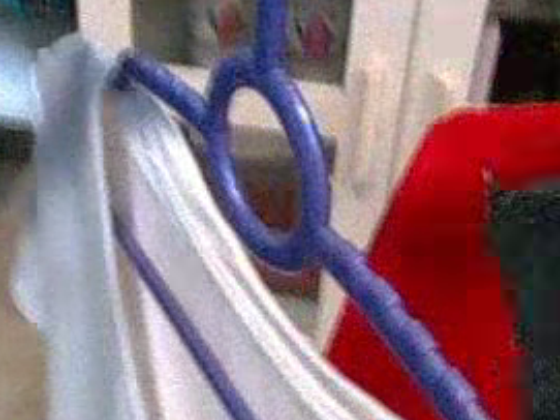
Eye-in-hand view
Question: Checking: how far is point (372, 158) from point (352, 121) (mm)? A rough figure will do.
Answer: 47mm

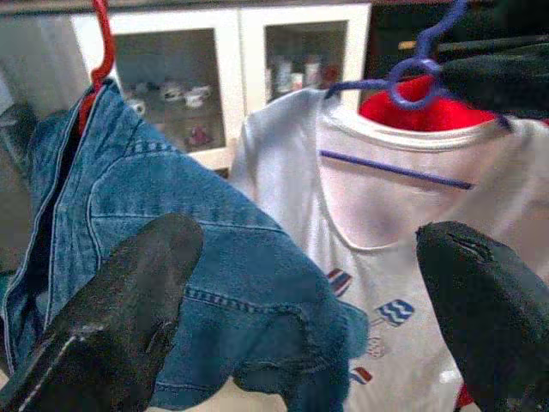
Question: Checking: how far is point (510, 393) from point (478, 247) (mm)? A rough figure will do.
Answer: 30mm

